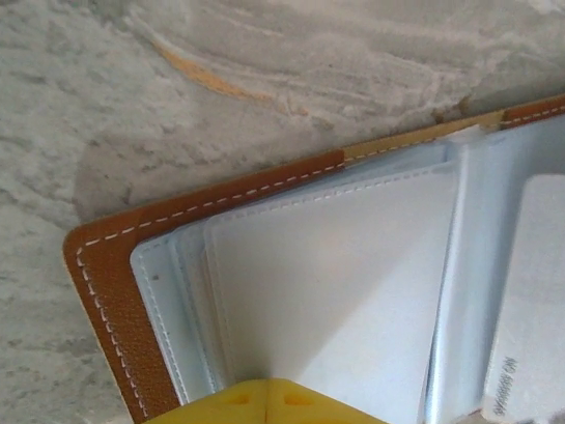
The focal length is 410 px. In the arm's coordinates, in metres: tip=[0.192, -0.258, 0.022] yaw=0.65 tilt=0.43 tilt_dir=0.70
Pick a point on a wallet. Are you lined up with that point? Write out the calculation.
Wallet: pixel (340, 272)
Spot straight below the gripper: (244, 369)
Offset right in the picture ≈ 0.019 m
Offset up in the picture ≈ 0.028 m
Picture right, in the arm's axes = (cos(yaw), sin(yaw)) = (cos(0.65), sin(0.65)) = (0.796, 0.605)
Picture up, in the arm's axes = (-sin(yaw), cos(yaw)) = (-0.605, 0.796)
Move = offset right × picture right + offset up × picture up = 0.019 × (0.796, 0.605) + 0.028 × (-0.605, 0.796) = (-0.002, 0.034) m
Target = tip + move = (0.192, -0.258) + (-0.002, 0.034) = (0.190, -0.224) m
Length of the move = √((-0.002)² + 0.034²) = 0.034 m
Lined up (within 0.02 m)? 0.034 ≥ 0.02, so no
